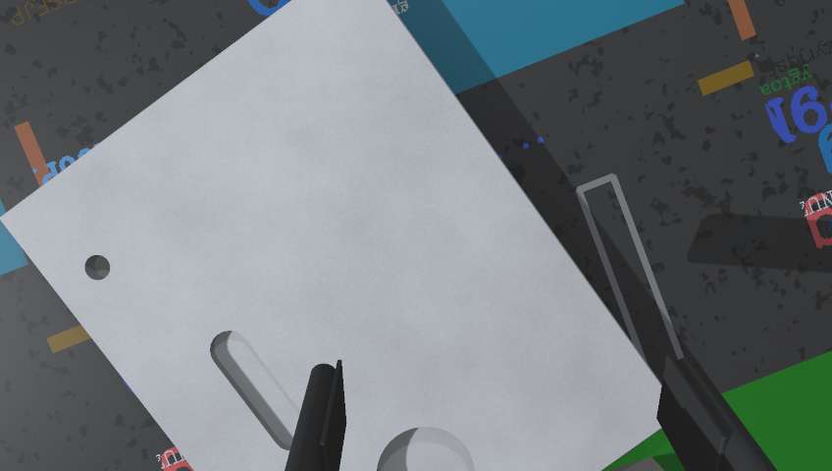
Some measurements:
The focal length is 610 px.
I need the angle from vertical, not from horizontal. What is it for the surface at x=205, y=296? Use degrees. 90 degrees
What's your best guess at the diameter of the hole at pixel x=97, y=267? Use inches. 0.3 inches
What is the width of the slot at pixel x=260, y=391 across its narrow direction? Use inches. 0.5 inches
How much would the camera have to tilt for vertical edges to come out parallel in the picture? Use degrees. 87 degrees
